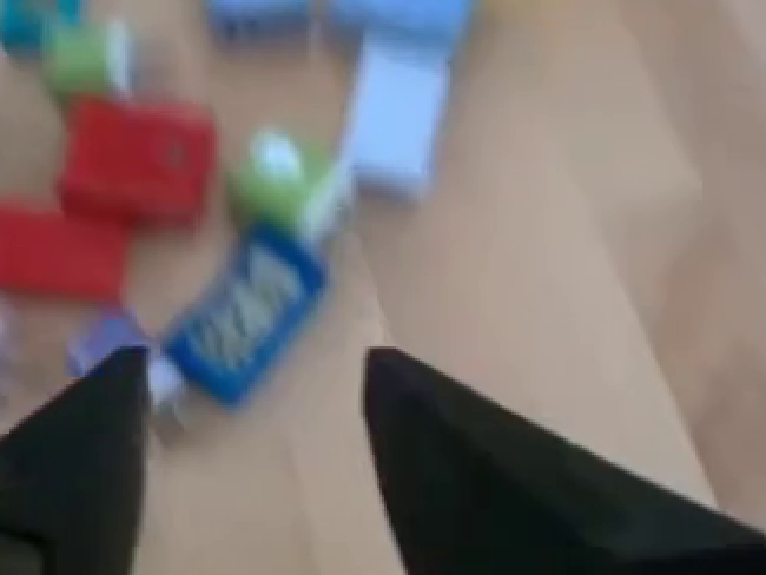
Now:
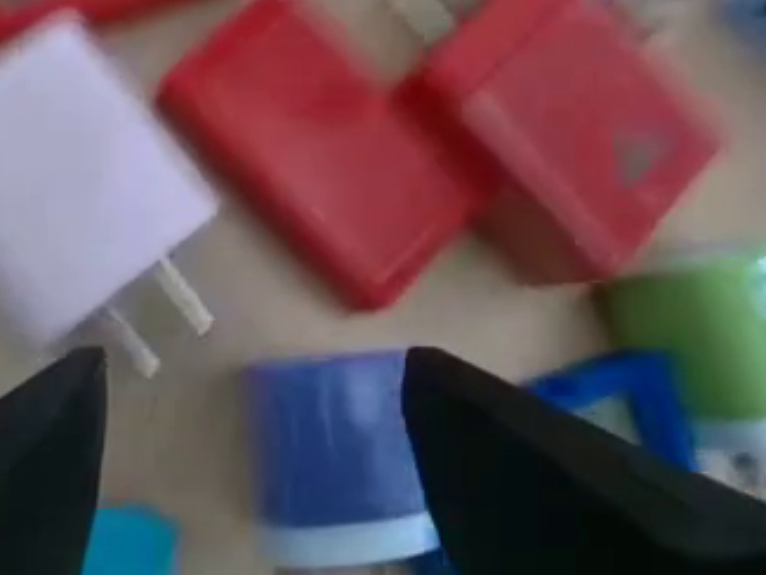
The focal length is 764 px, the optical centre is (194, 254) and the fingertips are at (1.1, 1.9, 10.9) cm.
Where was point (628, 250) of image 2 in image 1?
[201, 198]
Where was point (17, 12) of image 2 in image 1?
out of view
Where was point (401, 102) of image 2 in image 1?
[65, 209]
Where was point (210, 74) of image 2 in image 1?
out of view
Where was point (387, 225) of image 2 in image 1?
[94, 259]
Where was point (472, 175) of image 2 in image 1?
[117, 214]
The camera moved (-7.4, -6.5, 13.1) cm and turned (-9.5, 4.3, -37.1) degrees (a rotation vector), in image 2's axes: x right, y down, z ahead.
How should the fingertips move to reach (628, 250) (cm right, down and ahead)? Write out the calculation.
Match in image 1: (201, 198)
Lens distortion: small
Without the rotation = (201, 198) rotated by (9.5, -4.3, 37.1) degrees = (221, 75)
Shift in x = 221 - 628 = -407 px
Pixels from centre = 221 - 194 = 27 px
Depth = (focal length · move right - pixels from centre · move ahead) / shift = (764 · (-7.4) - 27 · 13.1) / (-407) = (-5653.6 - 353.7) / (-407) = -6007.3 / (-407) = 14.8 cm
Right of the camera = (x - centre x) · depth / focal length = (628 - 194) · 14.8 / 764 = 8.4 cm
Down from the camera = (y - centre y) · depth / focal length = (250 - 254) · 14.8 / 764 = -0.1 cm
From the fingertips = (right, down, depth) - fingertips = (8.4, -0.1, 14.8) - (1.1, 1.9, 10.9) = (7.3, -2.0, 3.9) cm
Between the fingers? no
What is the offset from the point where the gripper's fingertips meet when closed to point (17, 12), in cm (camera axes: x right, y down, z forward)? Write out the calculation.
Match in image 1: out of view, so can't triangulate
Depth ≈ 14.0 cm
Right of the camera = (x - centre x) · depth / focal length = (17 - 194) · 14.0 / 764 = -3.2 cm
Down from the camera = (y - centre y) · depth / focal length = (12 - 254) · 14.0 / 764 = -4.4 cm
From the fingertips = (right, down, depth) - fingertips = (-3.2, -4.4, 14.0) - (1.1, 1.9, 10.9) = (-4.3, -6.3, 3.1) cm
Between the fingers? no
